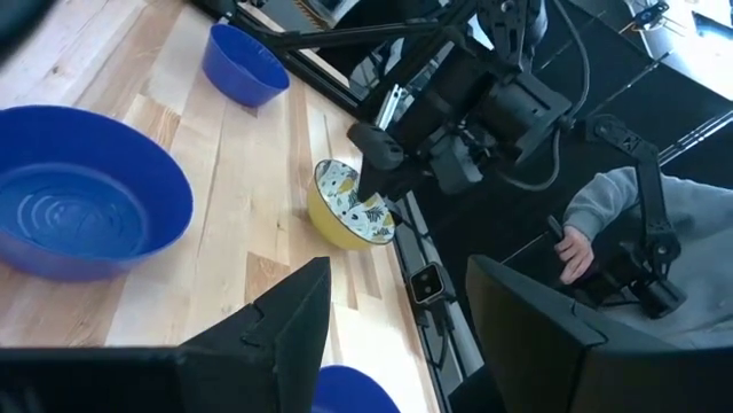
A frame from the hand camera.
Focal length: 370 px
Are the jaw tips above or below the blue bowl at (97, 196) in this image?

below

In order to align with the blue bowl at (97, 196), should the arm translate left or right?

left

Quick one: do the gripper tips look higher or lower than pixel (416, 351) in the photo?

higher

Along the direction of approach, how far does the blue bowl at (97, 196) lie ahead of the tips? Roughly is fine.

6 in

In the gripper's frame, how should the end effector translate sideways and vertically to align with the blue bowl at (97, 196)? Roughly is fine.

8 in to the left, 1 in down

